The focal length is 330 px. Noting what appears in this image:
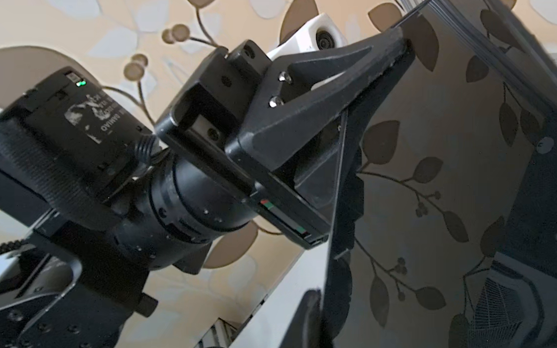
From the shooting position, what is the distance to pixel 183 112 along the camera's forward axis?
0.156 metres

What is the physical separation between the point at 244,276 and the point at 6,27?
0.520 metres

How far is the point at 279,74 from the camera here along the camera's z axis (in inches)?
6.79

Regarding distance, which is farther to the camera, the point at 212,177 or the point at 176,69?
the point at 176,69

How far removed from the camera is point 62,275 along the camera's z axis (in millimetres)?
230

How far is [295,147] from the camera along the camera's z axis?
0.488ft

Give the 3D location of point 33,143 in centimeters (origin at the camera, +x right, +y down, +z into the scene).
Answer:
(-11.0, -1.6, 18.9)

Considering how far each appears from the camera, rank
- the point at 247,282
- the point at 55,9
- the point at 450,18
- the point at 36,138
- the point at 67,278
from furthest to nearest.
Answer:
the point at 247,282 → the point at 55,9 → the point at 67,278 → the point at 36,138 → the point at 450,18

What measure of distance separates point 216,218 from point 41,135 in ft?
0.289

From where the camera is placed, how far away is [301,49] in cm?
22.2

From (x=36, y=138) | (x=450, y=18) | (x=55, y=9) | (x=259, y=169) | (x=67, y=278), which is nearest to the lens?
(x=450, y=18)

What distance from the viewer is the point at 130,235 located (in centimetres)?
22.1

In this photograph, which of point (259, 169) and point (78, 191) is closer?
point (259, 169)

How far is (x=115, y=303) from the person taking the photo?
0.221 metres

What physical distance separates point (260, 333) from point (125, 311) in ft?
1.431

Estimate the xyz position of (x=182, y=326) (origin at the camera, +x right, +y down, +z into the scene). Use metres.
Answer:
(-0.158, 0.251, 0.714)

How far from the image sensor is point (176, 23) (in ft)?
1.911

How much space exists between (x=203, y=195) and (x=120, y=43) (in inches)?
18.76

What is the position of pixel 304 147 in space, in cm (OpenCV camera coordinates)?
(1.4, -1.3, 16.4)

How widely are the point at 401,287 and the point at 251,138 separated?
87mm

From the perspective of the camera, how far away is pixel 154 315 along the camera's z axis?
0.692 m

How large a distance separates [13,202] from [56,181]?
3.4 cm

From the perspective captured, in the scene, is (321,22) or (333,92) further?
(321,22)
